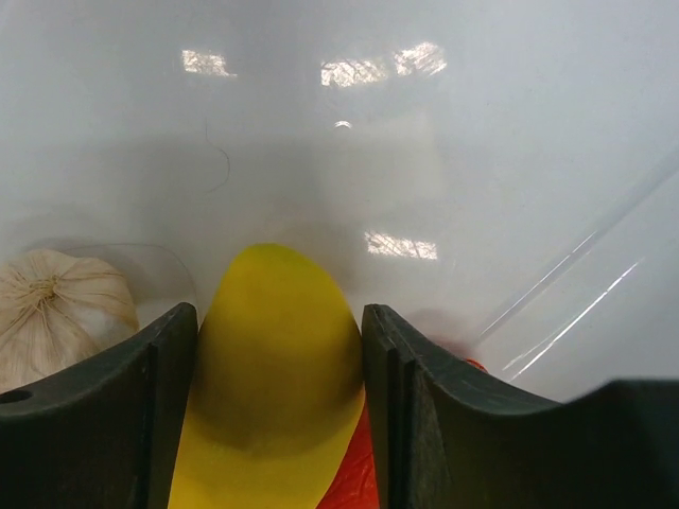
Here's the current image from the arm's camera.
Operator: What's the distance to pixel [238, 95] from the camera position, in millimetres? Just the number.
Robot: 140
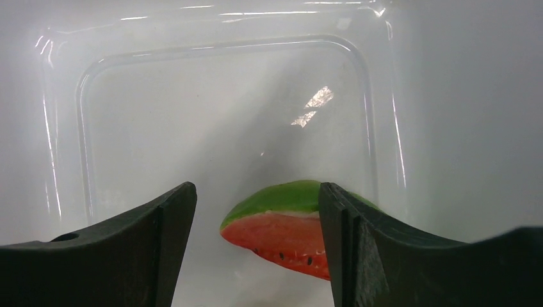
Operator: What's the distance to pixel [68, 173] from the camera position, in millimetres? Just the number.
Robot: 192
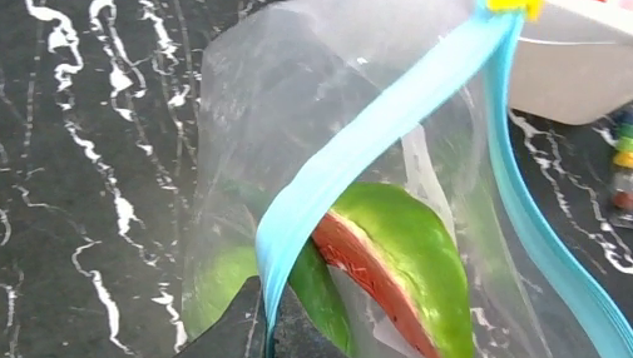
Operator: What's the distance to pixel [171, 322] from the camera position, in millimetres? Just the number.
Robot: 360
